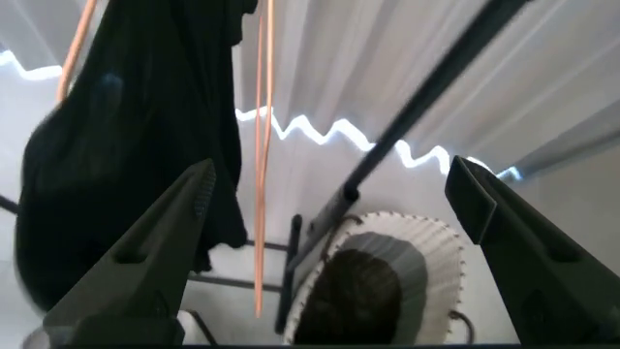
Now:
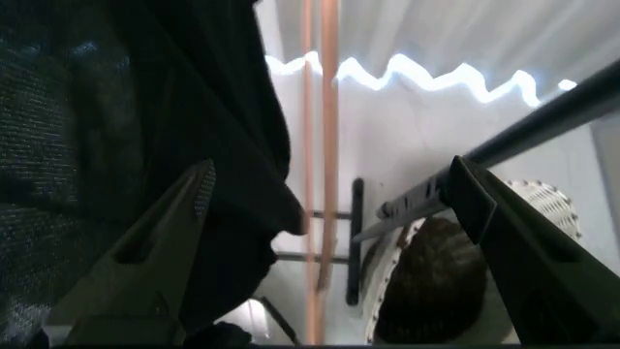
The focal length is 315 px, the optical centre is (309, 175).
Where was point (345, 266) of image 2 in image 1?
[277, 294]
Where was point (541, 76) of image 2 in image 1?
[453, 151]
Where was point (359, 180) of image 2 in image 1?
[298, 216]
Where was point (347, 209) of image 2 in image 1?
[285, 243]
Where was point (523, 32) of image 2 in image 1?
[435, 114]
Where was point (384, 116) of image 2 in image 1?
[326, 166]
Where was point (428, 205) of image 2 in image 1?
[339, 205]
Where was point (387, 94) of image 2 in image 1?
[329, 149]
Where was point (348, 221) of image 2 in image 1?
[284, 253]
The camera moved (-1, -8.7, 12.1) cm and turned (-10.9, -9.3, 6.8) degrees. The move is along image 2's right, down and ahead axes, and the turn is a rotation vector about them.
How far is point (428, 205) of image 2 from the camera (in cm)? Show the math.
Same point in image 1: (339, 205)
Lens distortion: small
Without the rotation = (339, 205) rotated by (10.9, 9.3, -6.8) degrees = (392, 138)
Parallax in y = 138 - 205 = -67 px
Pixels from centre = 138 - 175 = -37 px
Depth = (focal length × move down - pixels from centre × move ahead) / parallax = (315 × (-8.7) - (-37) × 12.1) / (-67) = (-2740.5 - (-447.7)) / (-67) = -2292.8 / (-67) = 34.2 cm
